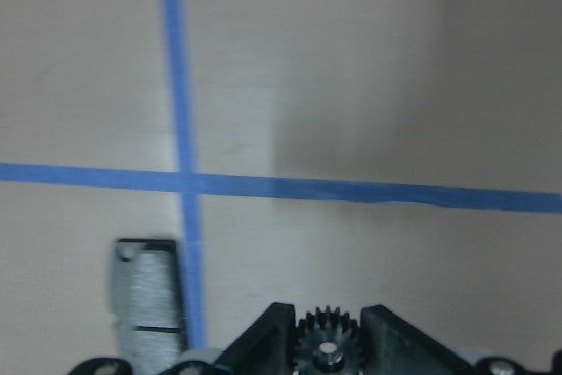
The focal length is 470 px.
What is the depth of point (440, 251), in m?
0.227
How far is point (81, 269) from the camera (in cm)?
25.3
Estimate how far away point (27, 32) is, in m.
0.229
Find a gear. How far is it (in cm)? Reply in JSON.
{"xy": [328, 350], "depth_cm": 14.2}
